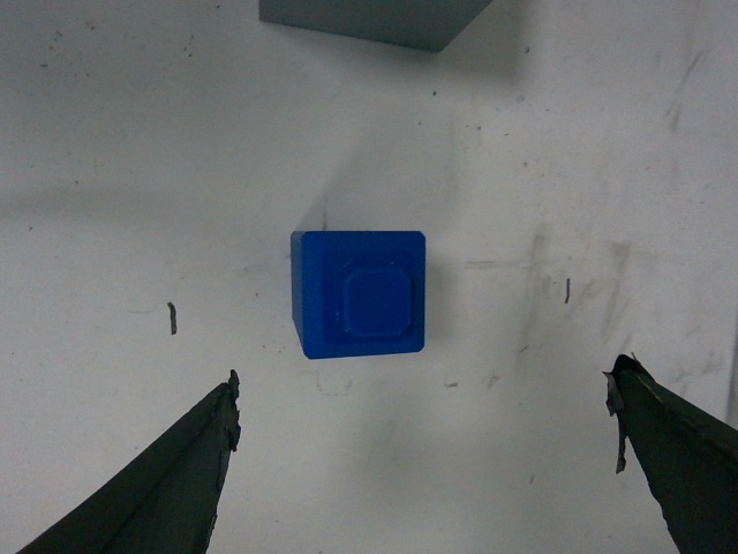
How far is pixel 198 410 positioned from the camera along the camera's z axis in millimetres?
88

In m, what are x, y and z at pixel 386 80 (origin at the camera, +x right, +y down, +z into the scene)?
(0.009, -0.101, 0.228)

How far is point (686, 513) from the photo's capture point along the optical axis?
3.23 inches

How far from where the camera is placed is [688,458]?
0.08m

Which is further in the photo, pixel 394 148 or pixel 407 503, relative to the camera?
pixel 407 503

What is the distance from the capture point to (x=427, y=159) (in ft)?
0.78

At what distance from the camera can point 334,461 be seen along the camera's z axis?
9.63 inches

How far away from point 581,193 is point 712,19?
0.14 meters

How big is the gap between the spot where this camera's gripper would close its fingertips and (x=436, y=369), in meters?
0.16

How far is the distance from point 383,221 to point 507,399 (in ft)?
0.42

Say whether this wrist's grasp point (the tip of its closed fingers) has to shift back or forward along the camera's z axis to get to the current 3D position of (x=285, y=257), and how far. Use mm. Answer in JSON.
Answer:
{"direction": "forward", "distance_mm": 125}

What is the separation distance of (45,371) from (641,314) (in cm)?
32.6

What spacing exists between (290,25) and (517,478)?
0.28 m

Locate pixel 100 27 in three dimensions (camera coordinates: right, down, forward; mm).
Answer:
(-114, -108, 193)

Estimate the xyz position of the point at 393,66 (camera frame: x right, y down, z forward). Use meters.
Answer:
(0.012, -0.108, 0.228)

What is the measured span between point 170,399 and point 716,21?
376 mm

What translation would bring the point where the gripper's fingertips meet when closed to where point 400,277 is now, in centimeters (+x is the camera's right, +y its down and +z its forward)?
(0.3, -2.4, 5.4)

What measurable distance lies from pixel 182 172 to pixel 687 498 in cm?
21.0

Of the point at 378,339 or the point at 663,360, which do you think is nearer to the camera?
the point at 378,339

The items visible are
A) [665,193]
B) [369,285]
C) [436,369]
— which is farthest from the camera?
[665,193]

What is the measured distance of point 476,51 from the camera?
0.24 meters

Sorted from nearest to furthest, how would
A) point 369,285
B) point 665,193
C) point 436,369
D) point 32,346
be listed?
point 369,285, point 32,346, point 436,369, point 665,193

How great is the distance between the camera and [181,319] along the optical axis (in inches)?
8.51

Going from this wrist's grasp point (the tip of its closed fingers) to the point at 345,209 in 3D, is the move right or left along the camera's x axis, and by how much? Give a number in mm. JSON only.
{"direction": "left", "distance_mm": 20}

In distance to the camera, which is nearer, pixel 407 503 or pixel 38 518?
pixel 38 518

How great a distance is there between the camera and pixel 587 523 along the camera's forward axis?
29.4 centimetres

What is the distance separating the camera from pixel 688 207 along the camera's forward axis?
0.28 meters
